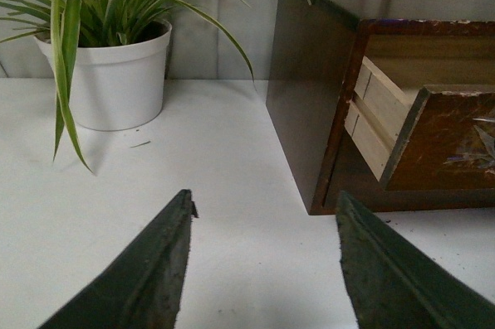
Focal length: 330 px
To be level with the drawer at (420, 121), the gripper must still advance 9.1 centimetres.
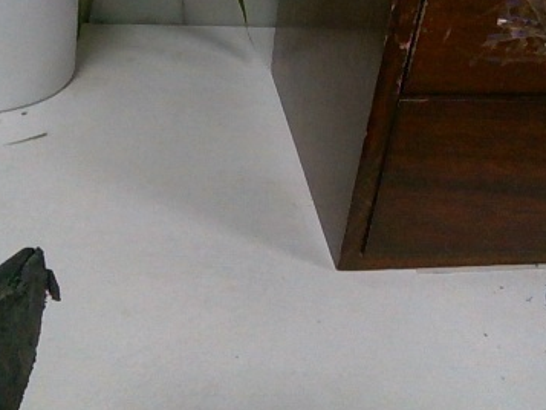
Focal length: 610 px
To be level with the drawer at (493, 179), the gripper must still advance 18.6 centimetres.
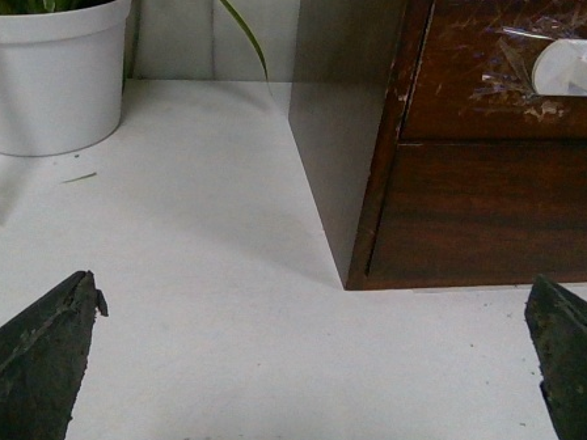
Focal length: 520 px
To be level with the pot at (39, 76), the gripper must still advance 32.4 centimetres.
